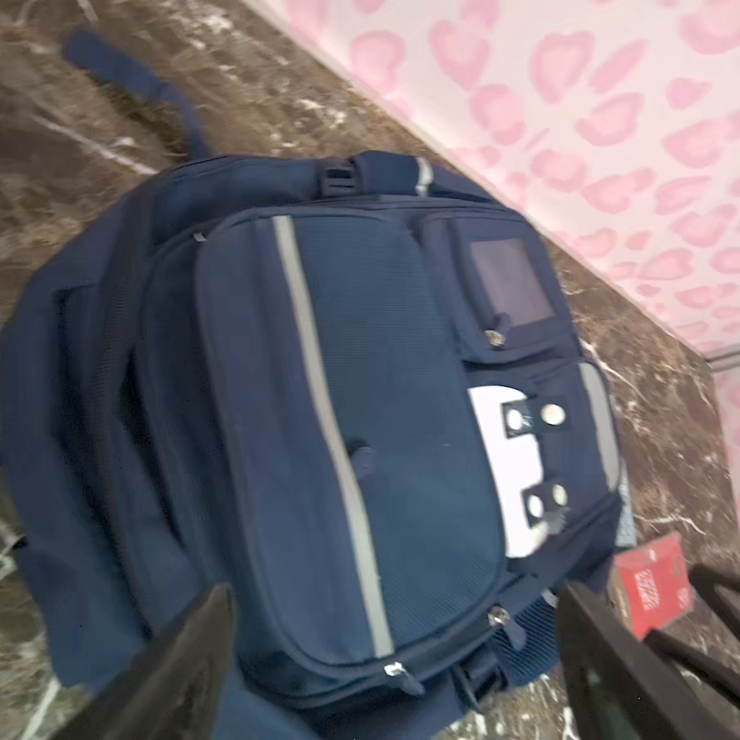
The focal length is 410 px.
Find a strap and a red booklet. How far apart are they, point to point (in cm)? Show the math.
Strap: at (87, 52), depth ≈ 27.7 cm
Red booklet: at (650, 592), depth ≈ 46.3 cm
Gap across the image ≈ 65.7 cm
Depth gap = 46.3 − 27.7 = 18.6 cm
Total distance = √(gap across the image² + depth gap²) = √(65.7² + 18.6²) = 68.3 cm
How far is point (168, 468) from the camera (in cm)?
19.6
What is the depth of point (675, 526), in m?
0.549
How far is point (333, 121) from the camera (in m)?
0.389
